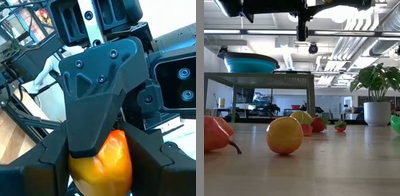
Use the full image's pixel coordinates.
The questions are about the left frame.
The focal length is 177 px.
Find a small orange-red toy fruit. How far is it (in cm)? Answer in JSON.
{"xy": [108, 159], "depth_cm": 7.3}
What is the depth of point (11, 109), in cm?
51.1
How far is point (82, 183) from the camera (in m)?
0.077
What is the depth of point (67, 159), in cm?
8.4
